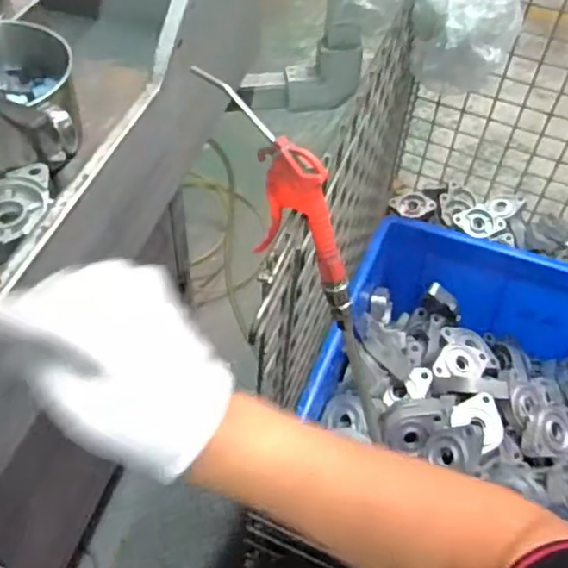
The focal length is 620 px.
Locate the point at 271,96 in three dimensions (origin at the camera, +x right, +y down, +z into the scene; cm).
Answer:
(-2.0, -31.3, 96.9)

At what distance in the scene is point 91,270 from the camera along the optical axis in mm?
376

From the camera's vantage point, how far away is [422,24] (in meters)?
0.76

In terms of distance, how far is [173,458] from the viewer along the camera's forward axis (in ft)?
1.17

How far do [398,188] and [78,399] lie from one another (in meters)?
1.16

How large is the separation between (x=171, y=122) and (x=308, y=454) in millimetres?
375

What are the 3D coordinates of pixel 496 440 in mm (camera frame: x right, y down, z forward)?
(270, 189, 826)

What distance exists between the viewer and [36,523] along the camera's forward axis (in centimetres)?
83.4

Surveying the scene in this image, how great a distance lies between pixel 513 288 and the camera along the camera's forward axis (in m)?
0.99

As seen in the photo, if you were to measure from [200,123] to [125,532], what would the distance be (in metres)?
0.81

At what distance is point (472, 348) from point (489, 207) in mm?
421

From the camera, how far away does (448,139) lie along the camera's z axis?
4.054ft

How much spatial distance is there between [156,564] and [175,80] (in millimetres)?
901

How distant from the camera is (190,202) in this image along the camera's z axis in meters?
1.57

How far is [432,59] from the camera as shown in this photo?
0.75 metres

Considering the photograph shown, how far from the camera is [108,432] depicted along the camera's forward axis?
35.4 cm

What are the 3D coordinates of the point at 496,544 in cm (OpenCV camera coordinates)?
(12.3, 14.5, 38.5)
